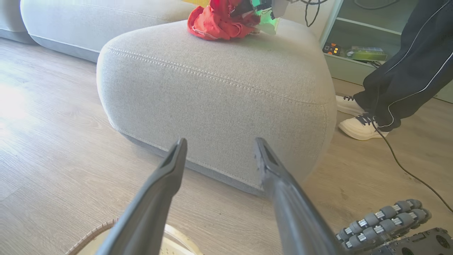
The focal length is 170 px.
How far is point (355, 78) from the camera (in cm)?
140.4
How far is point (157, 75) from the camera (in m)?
0.353
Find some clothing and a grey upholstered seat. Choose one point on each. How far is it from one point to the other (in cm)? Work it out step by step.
Clothing: at (219, 23), depth ≈ 37.8 cm
Grey upholstered seat: at (219, 91), depth ≈ 32.4 cm
Offset in the image plane ≈ 16.1 cm
Depth offset = 37.8 − 32.4 = 5.4 cm
Total distance = √(offset in the image plane² + depth offset²) = √(16.1² + 5.4²) = 17.0 cm
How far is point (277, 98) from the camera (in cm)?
30.3
